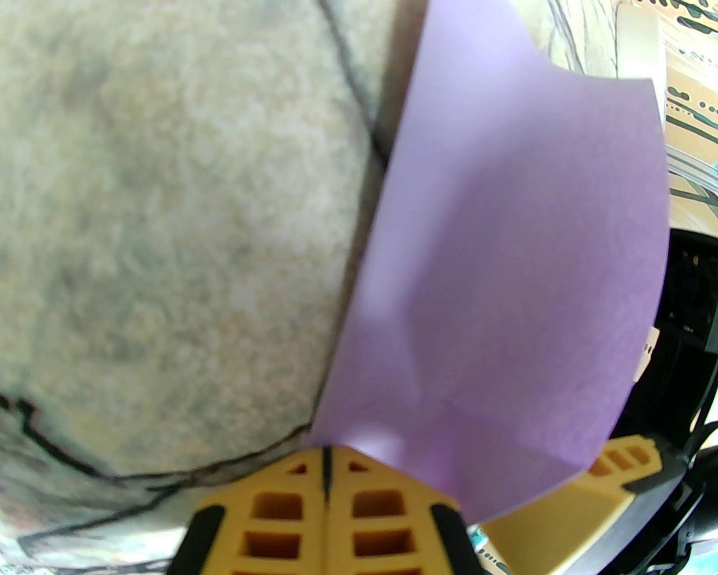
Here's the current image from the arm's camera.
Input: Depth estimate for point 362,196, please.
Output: 0.065 m
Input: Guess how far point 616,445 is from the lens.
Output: 0.068 m
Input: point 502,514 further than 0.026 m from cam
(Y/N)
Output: Y
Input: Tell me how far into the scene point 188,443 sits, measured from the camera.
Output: 0.064 m
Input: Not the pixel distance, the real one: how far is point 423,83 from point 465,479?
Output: 0.085 m
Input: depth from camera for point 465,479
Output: 0.072 m
